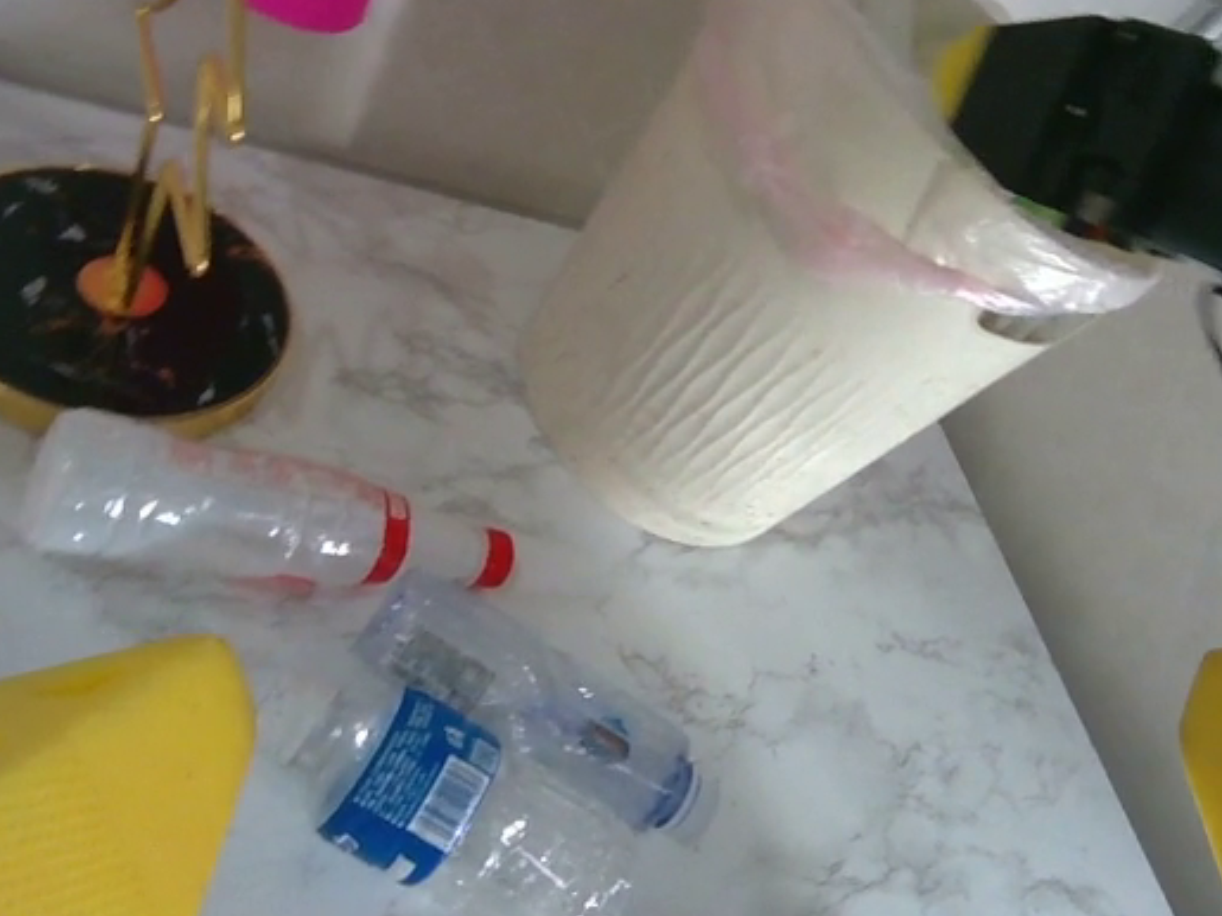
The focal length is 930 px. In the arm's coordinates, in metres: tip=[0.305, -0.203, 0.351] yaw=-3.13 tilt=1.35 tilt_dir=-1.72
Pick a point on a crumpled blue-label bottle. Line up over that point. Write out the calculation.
Crumpled blue-label bottle: at (485, 762)
Spot straight below the gripper: below the picture
Gap right in the picture ≈ 0.080 m
Gap up in the picture ≈ 0.109 m
Picture right, in the arm's axes = (cos(yaw), sin(yaw)) = (cos(-3.13), sin(-3.13)) = (-1.000, -0.012)
Picture up, in the arm's axes = (-sin(yaw), cos(yaw)) = (0.012, -1.000)
Move = gap right × picture right + gap up × picture up = 0.080 × (-1.000, -0.012) + 0.109 × (0.012, -1.000) = (-0.079, -0.110) m
New position = tip + move = (0.305, -0.203) + (-0.079, -0.110) = (0.226, -0.313) m
Length of the move = √((-0.079)² + (-0.110)²) = 0.135 m
Lined up before moving (within 0.02 m)? 0.135 ≥ 0.02, so no
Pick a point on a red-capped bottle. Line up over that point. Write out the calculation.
Red-capped bottle: at (236, 513)
Spot straight below the gripper: below the picture
Gap right in the picture ≈ -0.041 m
Gap up in the picture ≈ 0.182 m
Picture right, in the arm's axes = (cos(yaw), sin(yaw)) = (cos(-3.13), sin(-3.13)) = (-1.000, -0.012)
Picture up, in the arm's axes = (-sin(yaw), cos(yaw)) = (0.012, -1.000)
Move = gap right × picture right + gap up × picture up = -0.041 × (-1.000, -0.012) + 0.182 × (0.012, -1.000) = (0.043, -0.182) m
New position = tip + move = (0.305, -0.203) + (0.043, -0.182) = (0.348, -0.385) m
Length of the move = √(0.043² + (-0.182)²) = 0.187 m
Lined up before moving (within 0.02 m)? 0.187 ≥ 0.02, so no
